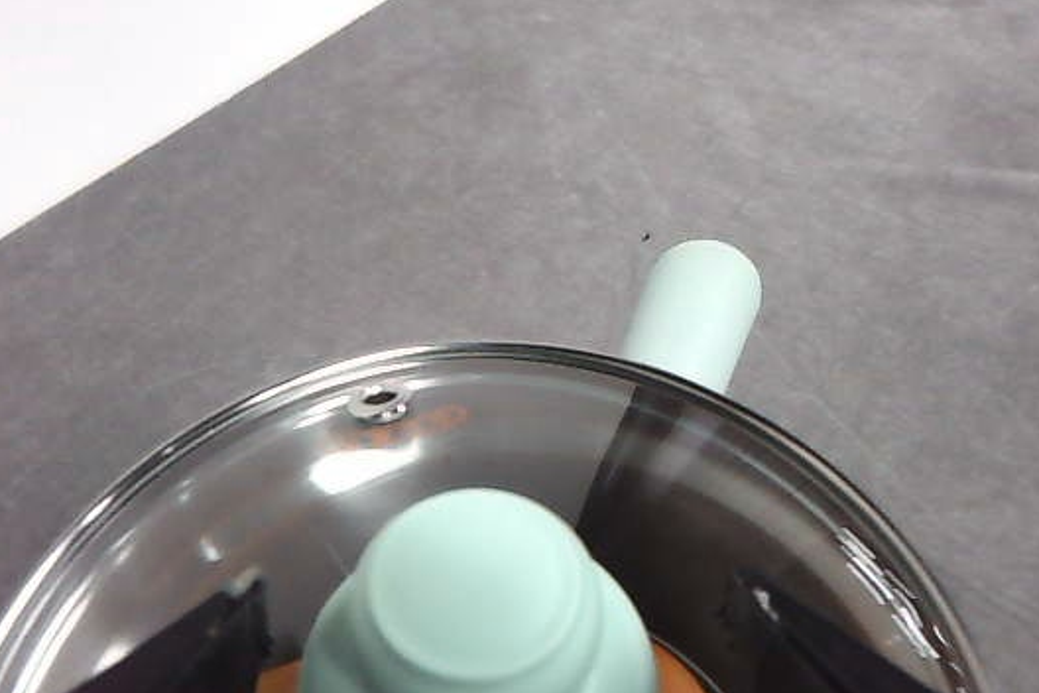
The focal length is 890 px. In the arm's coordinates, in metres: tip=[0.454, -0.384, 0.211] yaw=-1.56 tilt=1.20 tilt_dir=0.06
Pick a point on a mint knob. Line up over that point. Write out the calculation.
Mint knob: at (481, 672)
Where the gripper would land: (503, 601)
Offset right in the image ≈ -0.002 m
Offset up in the image ≈ -0.017 m
Image right, in the arm's axes = (cos(yaw), sin(yaw)) = (cos(-1.56), sin(-1.56)) = (0.011, -1.000)
Image up, in the arm's axes = (-sin(yaw), cos(yaw)) = (1.000, 0.011)
Move = offset right · image right + offset up · image up = -0.002 · (0.011, -1.000) + (-0.017) · (1.000, 0.011) = (-0.017, 0.002) m
New position = tip + move = (0.454, -0.384) + (-0.017, 0.002) = (0.437, -0.382) m
Length of the move = √((-0.017)² + 0.002²) = 0.017 m
Lined up before the move (within 0.02 m)? 0.017 < 0.02, so yes
